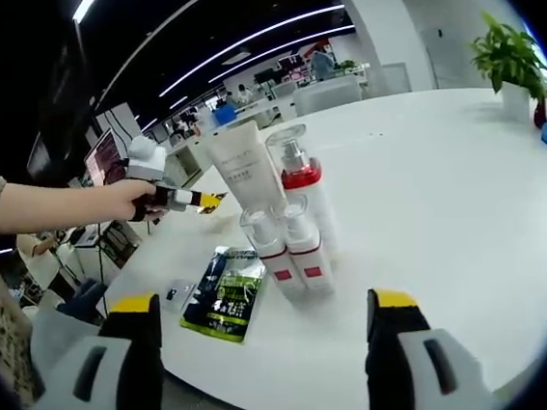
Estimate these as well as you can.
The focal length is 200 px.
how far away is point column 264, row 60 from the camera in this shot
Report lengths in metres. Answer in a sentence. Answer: From the lens, point column 264, row 60 is about 4.348 m away.
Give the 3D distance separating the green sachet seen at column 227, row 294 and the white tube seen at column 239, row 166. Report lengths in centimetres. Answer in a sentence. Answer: The 3D distance between the green sachet seen at column 227, row 294 and the white tube seen at column 239, row 166 comes to 17.5 cm.
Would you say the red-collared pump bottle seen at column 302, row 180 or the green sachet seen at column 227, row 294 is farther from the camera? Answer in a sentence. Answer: Between the red-collared pump bottle seen at column 302, row 180 and the green sachet seen at column 227, row 294, the greater distance from the camera belongs to the green sachet.
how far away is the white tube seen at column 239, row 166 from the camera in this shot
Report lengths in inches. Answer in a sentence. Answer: Along the camera's viewing axis, the white tube seen at column 239, row 166 is 7.6 in out.
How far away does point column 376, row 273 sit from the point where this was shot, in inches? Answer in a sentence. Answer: The depth of point column 376, row 273 is 7.8 in.
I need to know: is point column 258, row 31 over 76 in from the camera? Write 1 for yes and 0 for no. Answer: 1
